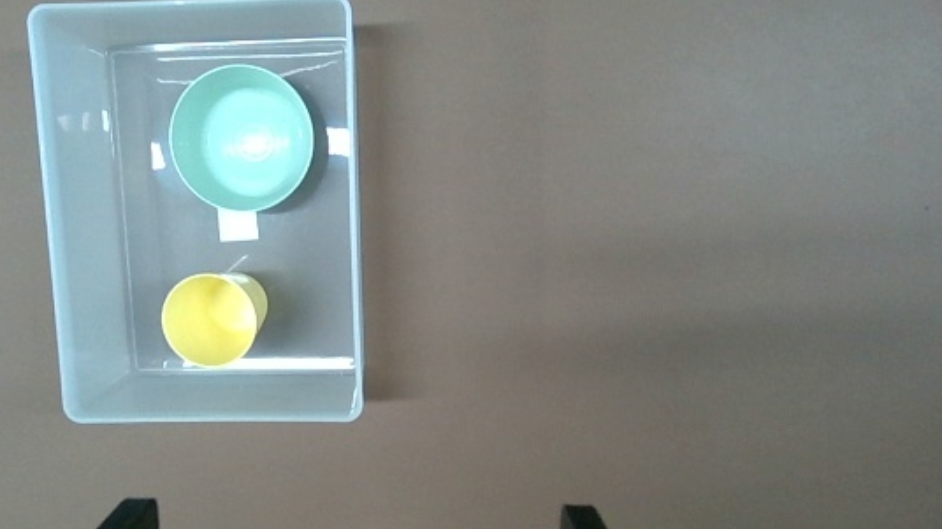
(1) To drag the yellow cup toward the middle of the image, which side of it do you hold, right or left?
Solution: Right
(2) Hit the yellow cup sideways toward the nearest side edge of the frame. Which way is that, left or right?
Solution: Left
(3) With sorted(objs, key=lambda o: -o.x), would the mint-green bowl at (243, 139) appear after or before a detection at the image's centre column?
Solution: After
